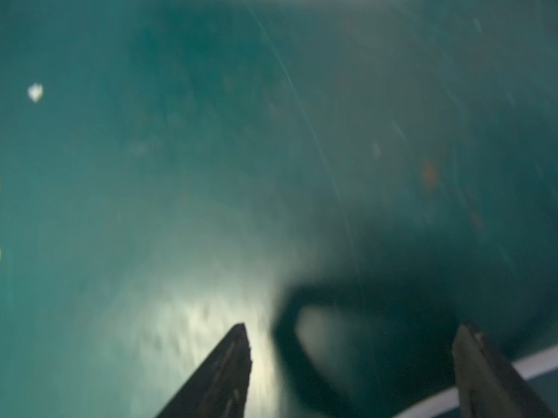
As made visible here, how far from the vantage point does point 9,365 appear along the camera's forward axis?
15.3 cm

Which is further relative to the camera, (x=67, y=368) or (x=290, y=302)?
(x=67, y=368)

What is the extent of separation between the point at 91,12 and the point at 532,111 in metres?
0.187

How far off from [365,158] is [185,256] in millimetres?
75

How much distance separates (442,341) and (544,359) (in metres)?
0.030

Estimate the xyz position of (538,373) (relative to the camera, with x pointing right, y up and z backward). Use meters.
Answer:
(0.078, -0.046, -0.088)

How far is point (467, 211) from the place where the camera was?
97mm

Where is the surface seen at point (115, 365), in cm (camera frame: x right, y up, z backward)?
(-5.5, -5.0, -13.8)

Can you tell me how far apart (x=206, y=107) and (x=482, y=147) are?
4.12 inches

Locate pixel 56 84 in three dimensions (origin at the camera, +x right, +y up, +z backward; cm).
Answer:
(-9.4, 5.2, -15.8)

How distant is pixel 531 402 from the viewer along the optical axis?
0.209 feet

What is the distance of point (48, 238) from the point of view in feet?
0.500

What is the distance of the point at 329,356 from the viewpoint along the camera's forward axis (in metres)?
0.111

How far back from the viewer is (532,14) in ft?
0.295

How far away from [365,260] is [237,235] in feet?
0.156

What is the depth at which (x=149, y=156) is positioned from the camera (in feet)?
0.458

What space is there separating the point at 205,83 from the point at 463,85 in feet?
0.327

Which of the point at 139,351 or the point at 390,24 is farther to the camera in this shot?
the point at 139,351

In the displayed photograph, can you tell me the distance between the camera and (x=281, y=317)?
117mm

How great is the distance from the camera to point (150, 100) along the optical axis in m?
0.141

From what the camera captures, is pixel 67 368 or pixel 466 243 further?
pixel 67 368
